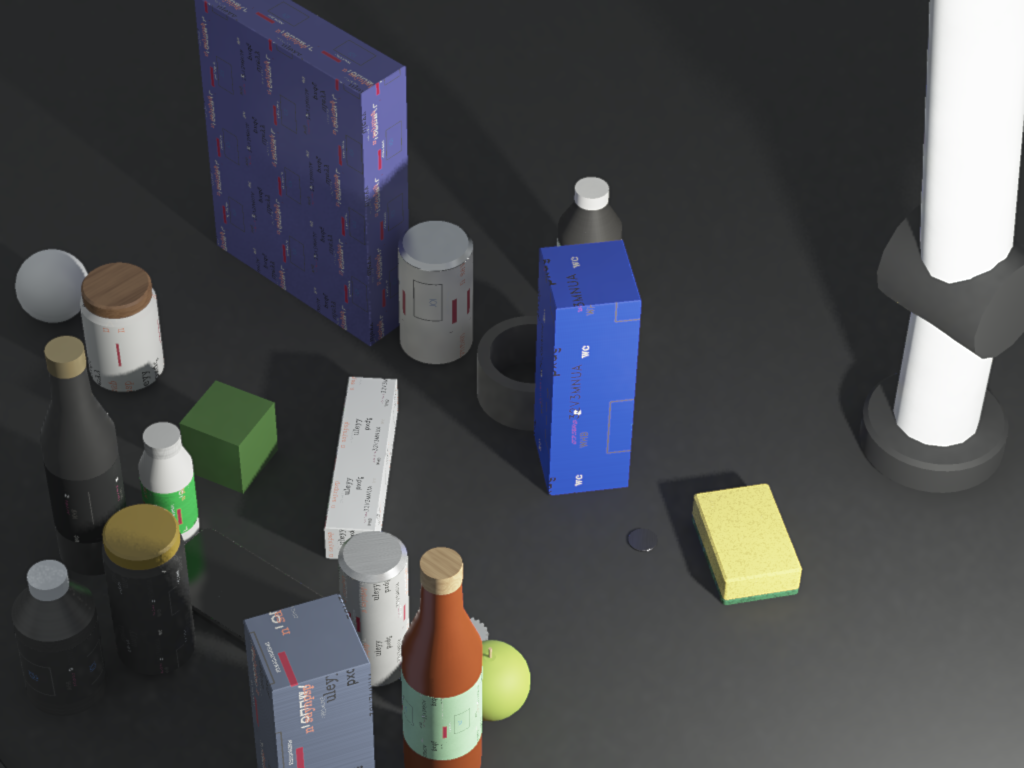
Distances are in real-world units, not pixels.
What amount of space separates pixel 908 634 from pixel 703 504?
20.1 centimetres

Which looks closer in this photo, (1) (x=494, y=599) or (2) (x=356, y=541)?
(2) (x=356, y=541)

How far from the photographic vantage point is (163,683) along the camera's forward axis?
191.8cm

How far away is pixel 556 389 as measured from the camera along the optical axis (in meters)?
1.98

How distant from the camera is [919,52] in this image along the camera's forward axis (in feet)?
8.31

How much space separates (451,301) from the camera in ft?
6.98

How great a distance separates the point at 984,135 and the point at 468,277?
51.6 cm

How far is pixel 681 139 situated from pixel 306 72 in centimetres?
51.8

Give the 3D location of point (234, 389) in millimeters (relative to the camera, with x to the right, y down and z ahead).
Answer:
(-239, 5, 2073)

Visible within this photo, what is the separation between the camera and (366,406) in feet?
6.86

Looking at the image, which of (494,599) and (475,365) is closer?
(494,599)

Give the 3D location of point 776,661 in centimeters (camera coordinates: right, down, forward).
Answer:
(21.4, 22.4, 194.4)

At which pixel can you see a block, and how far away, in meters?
[230, 436], 2.033 meters

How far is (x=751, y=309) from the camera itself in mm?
2243

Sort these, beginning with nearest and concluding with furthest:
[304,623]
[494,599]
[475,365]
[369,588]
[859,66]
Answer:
[304,623]
[369,588]
[494,599]
[475,365]
[859,66]

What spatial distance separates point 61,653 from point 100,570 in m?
0.16

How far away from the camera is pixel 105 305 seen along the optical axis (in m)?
2.08

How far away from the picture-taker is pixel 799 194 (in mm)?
2363
